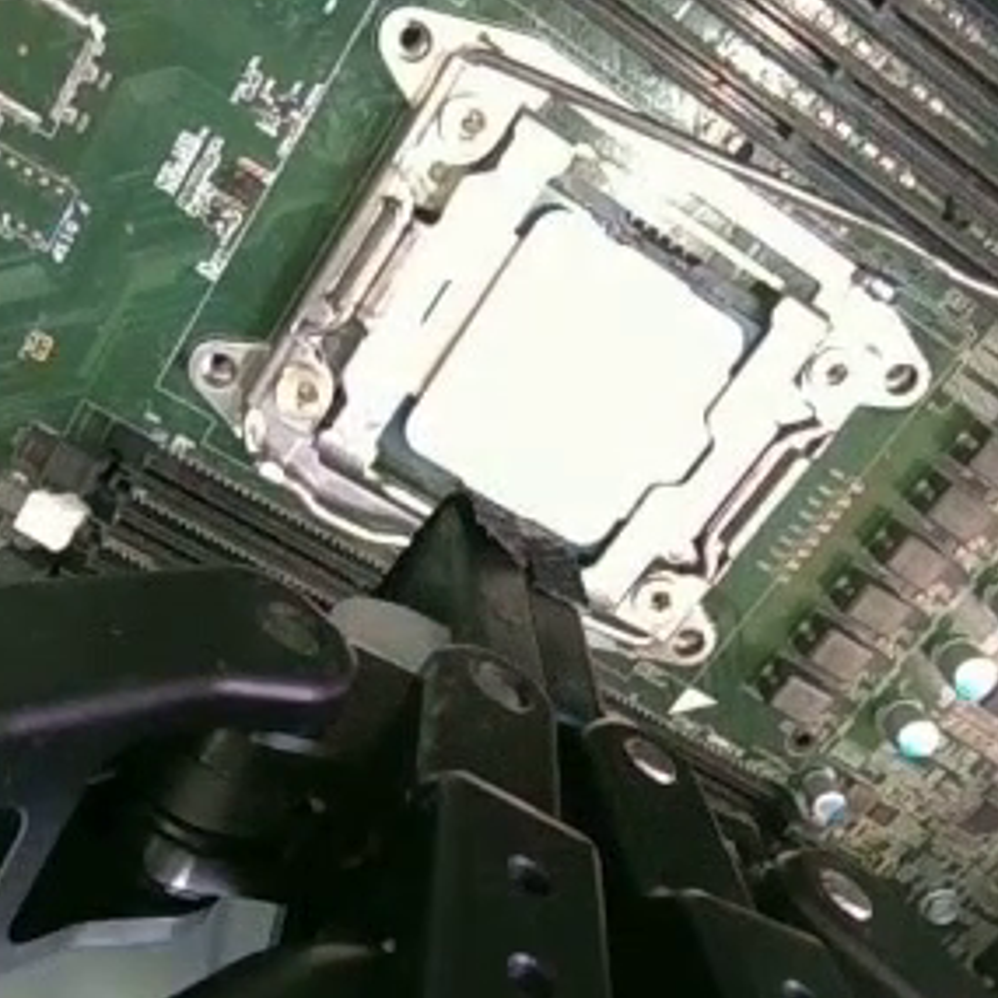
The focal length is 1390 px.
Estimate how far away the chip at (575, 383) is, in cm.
22.7
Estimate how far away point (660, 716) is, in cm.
25.5
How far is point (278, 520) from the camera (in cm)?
23.0
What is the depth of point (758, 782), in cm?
25.9
